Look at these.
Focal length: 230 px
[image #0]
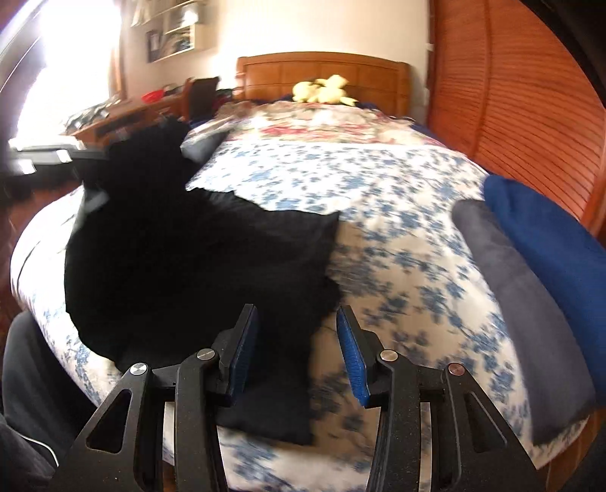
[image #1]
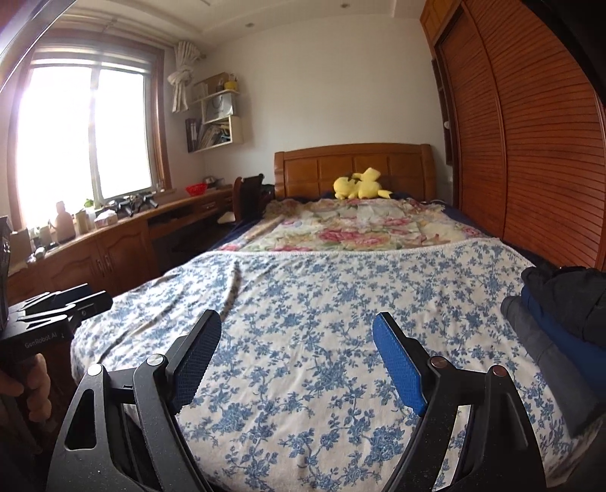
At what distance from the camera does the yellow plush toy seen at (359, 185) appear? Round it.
1.78 m from the camera.
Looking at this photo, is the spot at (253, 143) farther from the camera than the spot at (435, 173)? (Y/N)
Y
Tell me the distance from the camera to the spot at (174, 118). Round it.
Roughly 1.82 m.
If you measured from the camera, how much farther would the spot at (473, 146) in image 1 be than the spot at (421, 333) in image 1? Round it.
by 0.64 m
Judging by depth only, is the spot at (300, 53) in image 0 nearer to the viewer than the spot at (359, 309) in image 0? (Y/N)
N
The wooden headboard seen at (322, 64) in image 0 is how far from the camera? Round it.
It's 1.43 m away.
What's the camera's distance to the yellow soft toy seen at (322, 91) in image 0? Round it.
1.42 m from the camera.
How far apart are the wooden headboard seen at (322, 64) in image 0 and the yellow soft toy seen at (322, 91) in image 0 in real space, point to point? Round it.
Just about 0.33 m.
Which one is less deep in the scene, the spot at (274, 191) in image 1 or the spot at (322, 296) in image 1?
Looks like the spot at (322, 296) in image 1.
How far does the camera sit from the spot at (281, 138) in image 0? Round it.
Looks like 0.86 m.
